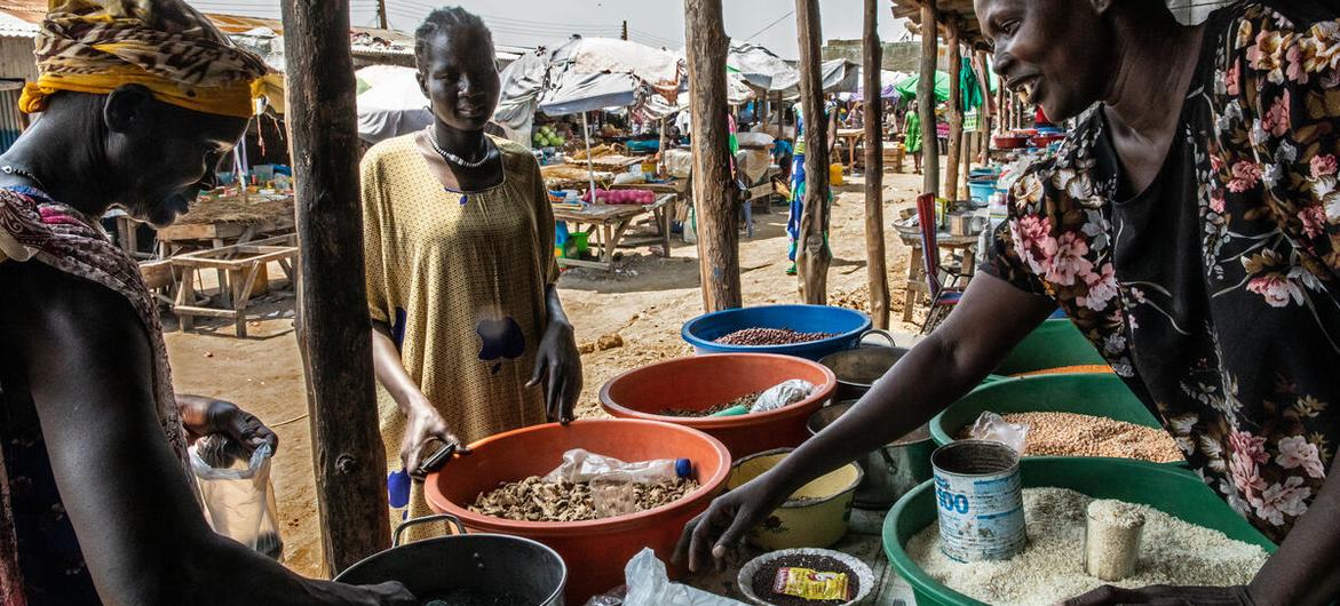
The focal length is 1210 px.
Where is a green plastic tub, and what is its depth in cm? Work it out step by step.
Pixel: (1045, 400)
Edges: (930, 422), (1134, 395)
Apparent size = sqrt((1134 - 930)^2 + (422 - 395)^2) = 206 px
Physical size ≈ 40.8 cm
Distance from the camera = focal length * physical size / apparent size = 1210 * 40.8 / 206 = 239.7 cm
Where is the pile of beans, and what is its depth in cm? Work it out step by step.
Pixel: (1089, 436)
Edges: (964, 428), (1181, 449)
Apparent size = sqrt((1181 - 964)^2 + (449 - 428)^2) = 218 px
Physical size ≈ 41.1 cm
Distance from the camera = focal length * physical size / apparent size = 1210 * 41.1 / 218 = 228.1 cm
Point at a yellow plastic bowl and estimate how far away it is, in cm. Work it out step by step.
Pixel: (803, 505)
Edges: (727, 486), (849, 517)
Apparent size = sqrt((849 - 727)^2 + (517 - 486)^2) = 126 px
Physical size ≈ 20.4 cm
Distance from the camera = focal length * physical size / apparent size = 1210 * 20.4 / 126 = 195.9 cm
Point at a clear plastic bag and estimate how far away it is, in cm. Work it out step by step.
Pixel: (610, 464)
Edges: (545, 477), (687, 472)
Apparent size = sqrt((687 - 545)^2 + (477 - 472)^2) = 142 px
Physical size ≈ 24.0 cm
Distance from the camera = focal length * physical size / apparent size = 1210 * 24.0 / 142 = 204.5 cm
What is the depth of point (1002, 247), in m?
1.774
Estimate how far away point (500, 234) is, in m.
2.486
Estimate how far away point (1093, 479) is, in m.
1.975
